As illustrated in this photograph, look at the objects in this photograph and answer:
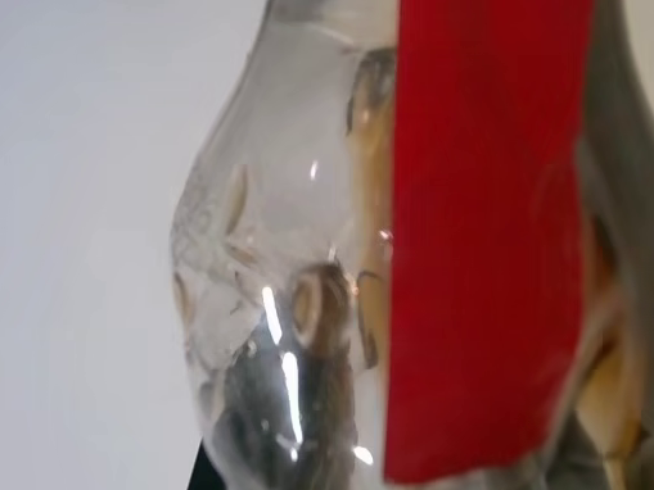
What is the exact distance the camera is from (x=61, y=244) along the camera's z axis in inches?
13.53

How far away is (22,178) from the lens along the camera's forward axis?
351mm

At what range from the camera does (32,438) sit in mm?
329

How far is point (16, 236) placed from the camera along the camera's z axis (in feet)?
1.14

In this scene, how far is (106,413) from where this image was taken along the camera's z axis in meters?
0.33

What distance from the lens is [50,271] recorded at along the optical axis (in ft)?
1.12

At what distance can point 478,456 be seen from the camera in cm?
10.1

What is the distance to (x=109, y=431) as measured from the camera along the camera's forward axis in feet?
1.06
